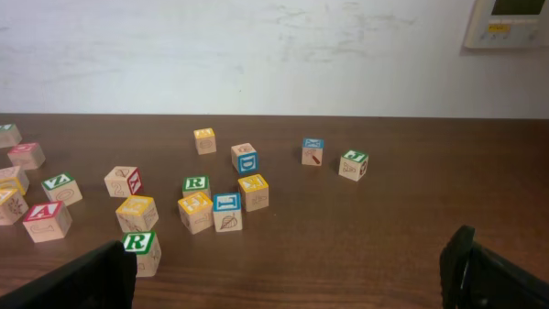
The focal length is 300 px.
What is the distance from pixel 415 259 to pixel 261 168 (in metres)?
0.24

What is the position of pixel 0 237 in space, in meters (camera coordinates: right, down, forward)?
(-0.306, 0.093, 0.329)

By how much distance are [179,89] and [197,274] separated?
41.9 centimetres

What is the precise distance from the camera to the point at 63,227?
1.088 feet

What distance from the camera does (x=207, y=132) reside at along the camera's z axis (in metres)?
0.49

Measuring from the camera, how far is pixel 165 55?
0.57 meters

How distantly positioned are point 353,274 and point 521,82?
0.56 meters

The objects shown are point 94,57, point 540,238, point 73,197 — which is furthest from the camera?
point 94,57

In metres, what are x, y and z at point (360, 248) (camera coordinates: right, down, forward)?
(0.091, 0.100, 0.317)

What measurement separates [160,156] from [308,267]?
308 millimetres

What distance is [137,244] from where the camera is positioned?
281 mm

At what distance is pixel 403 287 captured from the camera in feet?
0.91

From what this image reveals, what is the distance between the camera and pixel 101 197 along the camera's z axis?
1.285ft

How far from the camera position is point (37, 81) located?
603 mm

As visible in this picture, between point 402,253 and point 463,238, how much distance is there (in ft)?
0.83

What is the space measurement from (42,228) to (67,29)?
0.41 m

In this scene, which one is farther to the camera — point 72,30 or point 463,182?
point 72,30

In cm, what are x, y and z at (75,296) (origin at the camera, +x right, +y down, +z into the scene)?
(-4.6, 3.3, 6.8)

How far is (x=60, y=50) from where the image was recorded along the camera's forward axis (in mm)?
569

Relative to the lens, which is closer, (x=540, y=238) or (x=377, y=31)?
(x=540, y=238)

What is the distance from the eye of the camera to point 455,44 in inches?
21.38

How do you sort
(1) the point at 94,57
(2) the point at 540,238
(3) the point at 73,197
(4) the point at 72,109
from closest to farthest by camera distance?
(2) the point at 540,238
(3) the point at 73,197
(1) the point at 94,57
(4) the point at 72,109

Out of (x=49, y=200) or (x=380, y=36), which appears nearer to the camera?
(x=49, y=200)
